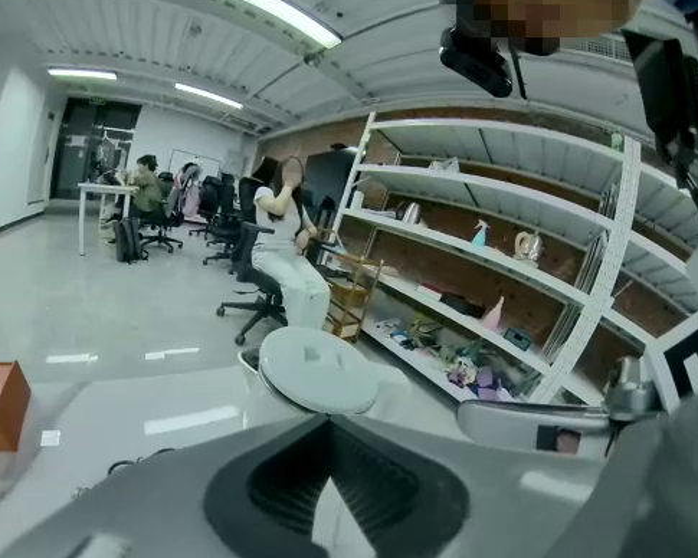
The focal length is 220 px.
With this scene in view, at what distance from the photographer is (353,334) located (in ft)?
5.582

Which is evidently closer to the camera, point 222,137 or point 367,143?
point 367,143

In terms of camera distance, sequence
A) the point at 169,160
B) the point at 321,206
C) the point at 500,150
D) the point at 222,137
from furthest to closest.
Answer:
1. the point at 222,137
2. the point at 169,160
3. the point at 321,206
4. the point at 500,150

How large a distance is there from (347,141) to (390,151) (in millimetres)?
814

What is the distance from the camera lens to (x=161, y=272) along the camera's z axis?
65.35 inches

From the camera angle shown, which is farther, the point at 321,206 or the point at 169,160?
the point at 169,160

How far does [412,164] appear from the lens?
2187 mm

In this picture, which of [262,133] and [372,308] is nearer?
[372,308]

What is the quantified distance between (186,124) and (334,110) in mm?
3258

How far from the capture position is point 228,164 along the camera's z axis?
429.5 centimetres

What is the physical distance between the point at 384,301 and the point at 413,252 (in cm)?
58.9

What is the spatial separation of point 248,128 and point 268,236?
15.076ft

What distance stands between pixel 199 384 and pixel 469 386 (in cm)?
150.2

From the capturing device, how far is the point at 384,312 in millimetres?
2168

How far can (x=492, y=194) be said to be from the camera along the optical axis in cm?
131.8

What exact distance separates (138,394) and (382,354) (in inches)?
64.06

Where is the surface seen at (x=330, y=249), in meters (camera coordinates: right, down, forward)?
(-0.134, -0.217, 1.586)

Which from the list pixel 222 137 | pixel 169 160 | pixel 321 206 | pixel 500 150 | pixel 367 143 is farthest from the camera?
pixel 222 137

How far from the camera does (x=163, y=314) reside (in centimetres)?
112.3

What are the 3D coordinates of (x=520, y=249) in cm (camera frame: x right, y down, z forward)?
(97.1, -19.0, 109.2)

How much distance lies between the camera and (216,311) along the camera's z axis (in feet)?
4.500

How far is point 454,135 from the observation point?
1475mm

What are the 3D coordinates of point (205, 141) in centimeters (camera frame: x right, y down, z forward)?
(-301.3, -311.4, 382.1)
